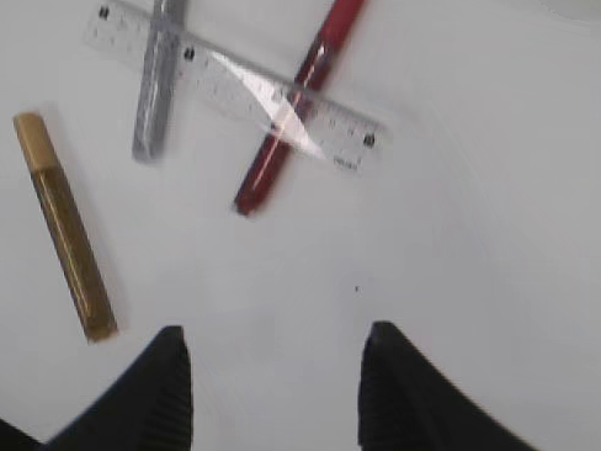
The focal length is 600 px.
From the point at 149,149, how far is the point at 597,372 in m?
0.24

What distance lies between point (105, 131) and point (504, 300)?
22.3 cm

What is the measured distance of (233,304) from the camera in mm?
317

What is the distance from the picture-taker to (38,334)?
1.093ft

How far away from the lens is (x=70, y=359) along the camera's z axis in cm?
33.1

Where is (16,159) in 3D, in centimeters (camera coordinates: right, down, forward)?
(-15.7, -3.6, 33.0)

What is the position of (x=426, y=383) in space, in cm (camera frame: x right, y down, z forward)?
(1.9, 2.4, 9.4)

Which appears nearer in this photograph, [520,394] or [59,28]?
[520,394]

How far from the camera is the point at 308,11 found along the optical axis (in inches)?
11.99

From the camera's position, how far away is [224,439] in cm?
32.1

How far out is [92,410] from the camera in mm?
86

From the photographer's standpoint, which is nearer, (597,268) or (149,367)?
(149,367)

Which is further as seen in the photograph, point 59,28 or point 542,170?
point 59,28

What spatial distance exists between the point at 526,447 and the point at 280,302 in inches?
9.38

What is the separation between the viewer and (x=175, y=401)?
0.335 ft

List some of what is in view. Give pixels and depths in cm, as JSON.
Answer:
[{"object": "gold glue stick", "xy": [67, 226], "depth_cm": 31.5}, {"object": "ruler", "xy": [232, 89], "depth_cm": 29.7}]

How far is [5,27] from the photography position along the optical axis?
0.33m

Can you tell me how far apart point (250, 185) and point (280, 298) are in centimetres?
6.1
